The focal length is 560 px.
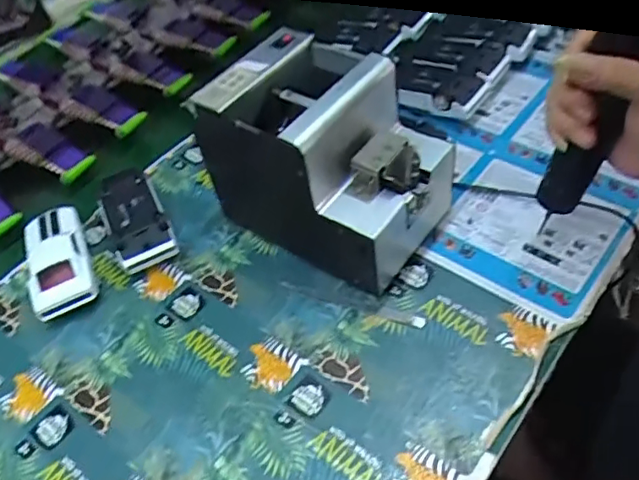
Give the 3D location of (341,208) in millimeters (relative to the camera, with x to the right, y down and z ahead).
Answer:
(17, -25, 435)

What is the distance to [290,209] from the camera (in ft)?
1.524

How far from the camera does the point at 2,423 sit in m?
0.447

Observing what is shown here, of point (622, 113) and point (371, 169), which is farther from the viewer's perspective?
point (371, 169)

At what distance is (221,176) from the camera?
1.652 ft

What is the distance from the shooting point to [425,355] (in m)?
0.437

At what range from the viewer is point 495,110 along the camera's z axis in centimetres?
60.8

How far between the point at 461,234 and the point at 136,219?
30.5cm

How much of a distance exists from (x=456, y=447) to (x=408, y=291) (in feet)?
0.444

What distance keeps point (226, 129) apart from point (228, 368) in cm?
19.2

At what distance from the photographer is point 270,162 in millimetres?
433

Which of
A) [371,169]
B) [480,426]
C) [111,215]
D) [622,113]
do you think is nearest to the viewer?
[622,113]

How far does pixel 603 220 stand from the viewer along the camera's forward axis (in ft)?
1.605

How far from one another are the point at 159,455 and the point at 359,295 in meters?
0.201

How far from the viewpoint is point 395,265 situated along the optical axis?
1.749 ft

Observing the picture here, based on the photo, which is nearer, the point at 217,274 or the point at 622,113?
the point at 622,113

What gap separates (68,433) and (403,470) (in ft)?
0.844

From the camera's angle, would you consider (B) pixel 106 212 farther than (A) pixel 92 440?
Yes

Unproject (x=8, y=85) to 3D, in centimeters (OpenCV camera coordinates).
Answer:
(-43.3, -21.5, 77.9)

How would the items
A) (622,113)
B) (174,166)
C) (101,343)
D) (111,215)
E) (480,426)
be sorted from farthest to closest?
(174,166), (111,215), (101,343), (480,426), (622,113)

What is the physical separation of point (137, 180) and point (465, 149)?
1.117 feet

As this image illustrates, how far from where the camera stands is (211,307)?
0.496 metres

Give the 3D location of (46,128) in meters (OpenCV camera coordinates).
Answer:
(-0.335, -0.138, 0.688)
